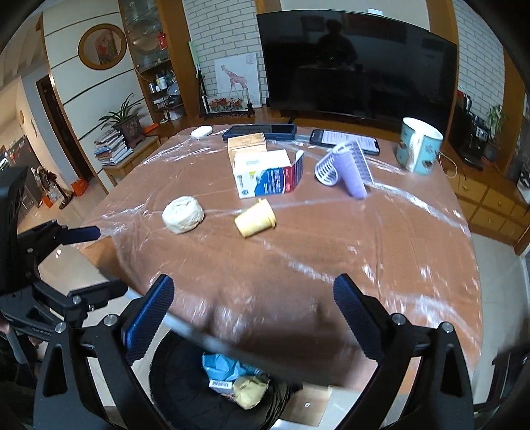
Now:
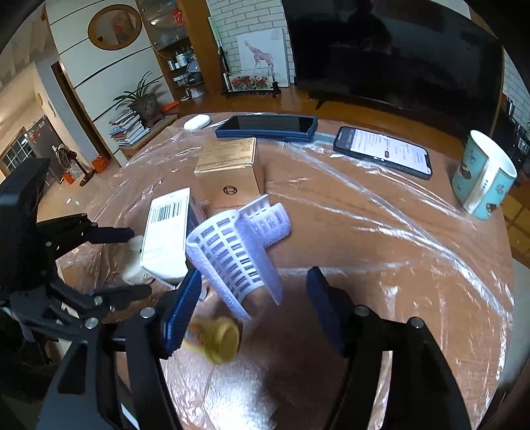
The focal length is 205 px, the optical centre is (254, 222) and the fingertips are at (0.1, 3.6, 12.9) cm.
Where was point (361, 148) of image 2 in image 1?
[328, 140]
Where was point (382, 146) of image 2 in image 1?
[343, 139]
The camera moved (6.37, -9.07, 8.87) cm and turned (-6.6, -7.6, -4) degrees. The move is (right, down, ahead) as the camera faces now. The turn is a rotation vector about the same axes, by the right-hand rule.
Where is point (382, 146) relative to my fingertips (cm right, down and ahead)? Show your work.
In image 1: (343, 139)
Lens distortion: too large to triangulate
Estimated depth ≈ 22.5 cm
Right of the camera ≈ 17.5 cm
Down from the camera ≈ -10.4 cm
Offset = (right, down, depth) - fingertips = (17.5, -10.4, 22.5) - (0.1, 3.6, 12.9) = (17.4, -14.0, 9.6) cm
Would closing now pinch that exact spot? no
